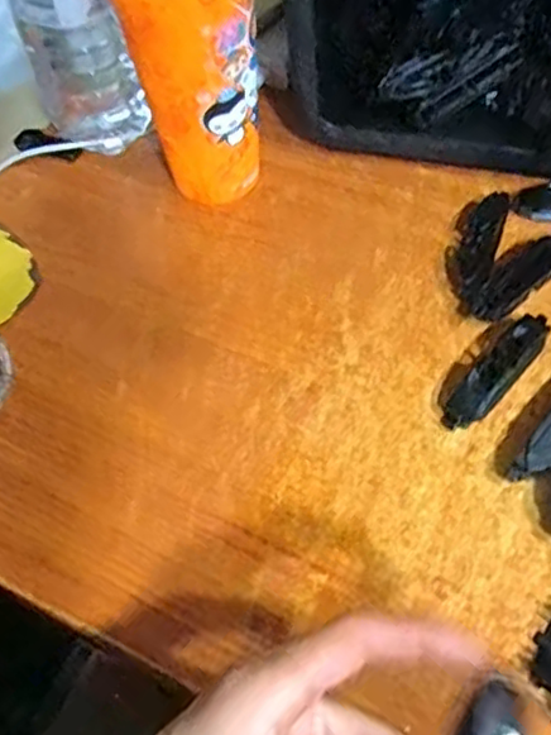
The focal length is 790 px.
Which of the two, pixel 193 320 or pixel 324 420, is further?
pixel 193 320

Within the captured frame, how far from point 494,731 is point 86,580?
8.08 inches

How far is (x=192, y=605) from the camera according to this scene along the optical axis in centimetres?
36.8

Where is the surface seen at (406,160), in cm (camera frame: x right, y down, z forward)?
(8.7, -13.7, 51.0)

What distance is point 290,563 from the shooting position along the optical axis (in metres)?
0.374

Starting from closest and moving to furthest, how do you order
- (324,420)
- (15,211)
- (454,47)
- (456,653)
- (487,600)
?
(456,653)
(487,600)
(324,420)
(454,47)
(15,211)

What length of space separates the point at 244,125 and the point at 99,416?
18.7cm

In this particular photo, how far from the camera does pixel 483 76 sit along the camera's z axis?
18.38 inches

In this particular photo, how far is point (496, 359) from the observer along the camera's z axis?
40.4 cm

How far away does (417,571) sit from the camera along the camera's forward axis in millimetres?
366

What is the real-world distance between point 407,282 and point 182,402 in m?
0.146

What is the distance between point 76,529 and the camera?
0.393 m

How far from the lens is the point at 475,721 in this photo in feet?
0.807

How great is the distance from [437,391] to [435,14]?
8.66 inches

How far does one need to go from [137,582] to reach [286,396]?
11.7cm

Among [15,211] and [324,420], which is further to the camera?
[15,211]

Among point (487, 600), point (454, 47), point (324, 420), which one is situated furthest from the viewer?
point (454, 47)

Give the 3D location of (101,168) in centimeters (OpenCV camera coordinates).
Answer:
(-11.7, -13.4, 52.5)

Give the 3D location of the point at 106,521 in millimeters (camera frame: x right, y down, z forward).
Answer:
(-81, 74, 394)

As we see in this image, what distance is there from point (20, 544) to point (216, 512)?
0.312ft

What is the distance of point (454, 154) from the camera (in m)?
0.495

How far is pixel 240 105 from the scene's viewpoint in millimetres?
443

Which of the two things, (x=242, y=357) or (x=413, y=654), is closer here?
(x=413, y=654)
